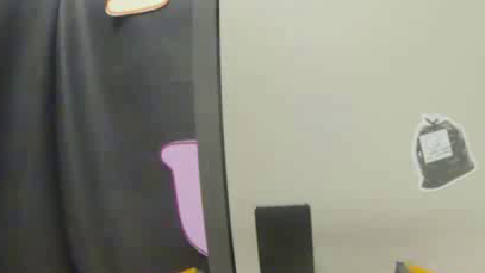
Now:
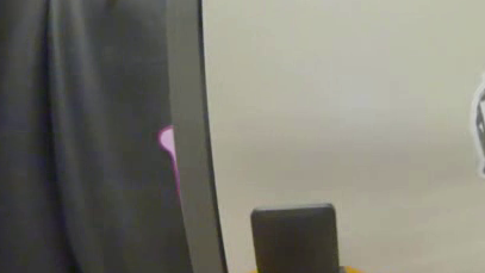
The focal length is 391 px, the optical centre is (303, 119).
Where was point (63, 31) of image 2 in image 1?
[70, 49]
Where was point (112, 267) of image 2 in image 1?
[110, 271]
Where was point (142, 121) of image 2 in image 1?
[144, 137]
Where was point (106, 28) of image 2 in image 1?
[112, 48]
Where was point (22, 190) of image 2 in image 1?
[28, 196]
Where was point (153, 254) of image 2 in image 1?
[149, 260]
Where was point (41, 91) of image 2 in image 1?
[48, 104]
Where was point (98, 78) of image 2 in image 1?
[103, 95]
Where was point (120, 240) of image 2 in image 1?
[119, 246]
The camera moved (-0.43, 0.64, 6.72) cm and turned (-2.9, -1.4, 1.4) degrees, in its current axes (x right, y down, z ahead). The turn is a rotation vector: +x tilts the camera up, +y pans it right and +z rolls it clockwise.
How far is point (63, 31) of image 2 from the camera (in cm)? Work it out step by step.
Same point in image 1: (70, 49)
Lens distortion: too large to triangulate
Depth ≈ 71.0 cm
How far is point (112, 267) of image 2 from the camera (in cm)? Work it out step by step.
Same point in image 1: (110, 271)
Lens distortion: too large to triangulate
Depth ≈ 65.7 cm
